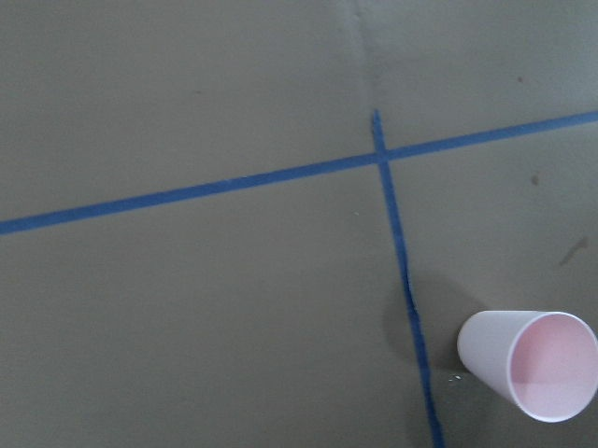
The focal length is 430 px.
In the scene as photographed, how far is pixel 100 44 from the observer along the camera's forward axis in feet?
1.122

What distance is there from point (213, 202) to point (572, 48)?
376 mm

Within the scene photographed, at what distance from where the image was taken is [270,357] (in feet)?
1.154

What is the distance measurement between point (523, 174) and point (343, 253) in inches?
7.44

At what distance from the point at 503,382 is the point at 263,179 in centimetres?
23.4

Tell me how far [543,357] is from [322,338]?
0.599 feet

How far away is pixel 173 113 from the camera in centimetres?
34.9

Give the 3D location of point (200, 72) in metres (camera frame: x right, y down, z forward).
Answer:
(-0.081, -0.126, 0.355)

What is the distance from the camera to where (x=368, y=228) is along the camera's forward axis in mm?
373

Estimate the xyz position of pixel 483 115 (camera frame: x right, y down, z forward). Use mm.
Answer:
(169, -103, 400)

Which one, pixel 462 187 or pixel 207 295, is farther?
pixel 462 187

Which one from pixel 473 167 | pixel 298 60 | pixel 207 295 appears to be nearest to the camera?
pixel 207 295

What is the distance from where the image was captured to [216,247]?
34.9 cm

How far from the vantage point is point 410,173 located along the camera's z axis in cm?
38.3

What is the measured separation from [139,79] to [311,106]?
140 mm

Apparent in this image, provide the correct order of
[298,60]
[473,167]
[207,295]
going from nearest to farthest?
[207,295] < [298,60] < [473,167]

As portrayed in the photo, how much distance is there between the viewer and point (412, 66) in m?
0.390

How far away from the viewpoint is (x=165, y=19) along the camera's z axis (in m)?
0.353

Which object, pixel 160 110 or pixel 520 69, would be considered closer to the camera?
pixel 160 110

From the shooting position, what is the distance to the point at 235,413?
13.54 inches

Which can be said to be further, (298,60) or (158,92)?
(298,60)

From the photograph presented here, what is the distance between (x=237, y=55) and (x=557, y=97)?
30.4 cm

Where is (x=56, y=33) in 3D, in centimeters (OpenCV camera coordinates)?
(-18.9, -15.1, 33.7)
